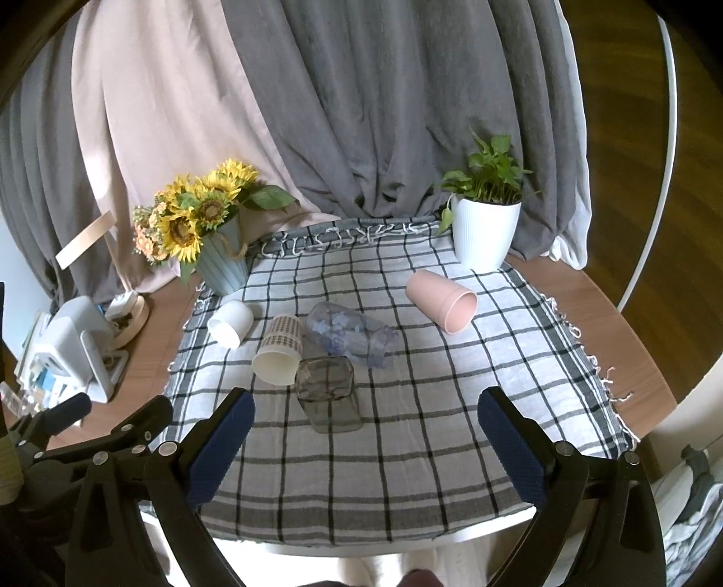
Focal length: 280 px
the pink cup at (443, 300) maximum length (mm) ... 123
the patterned cup at (277, 359) maximum length (mm) ... 108
the white plant pot/the cloth at (420, 471) farther from lens ... white plant pot
the patterned cup at (277, 359) distance from lens (mm) ... 360
3D distance between the pink cup at (443, 300) and the cloth at (420, 471) (mm) ... 239
the pink cup at (443, 300) width estimate (mm) ... 69
